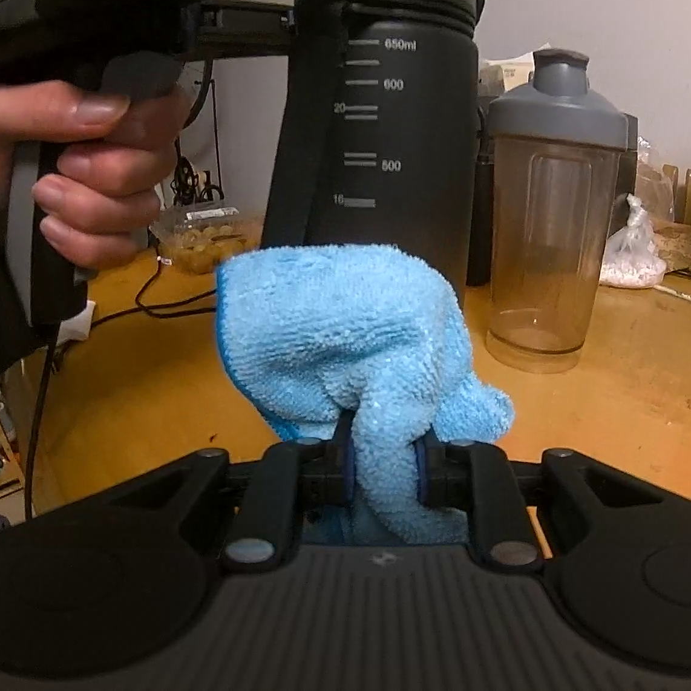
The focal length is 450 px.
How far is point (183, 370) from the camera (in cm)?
28.8
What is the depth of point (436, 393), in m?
0.115
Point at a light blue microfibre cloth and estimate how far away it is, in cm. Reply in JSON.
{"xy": [324, 331], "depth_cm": 11.8}
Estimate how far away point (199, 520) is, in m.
0.068
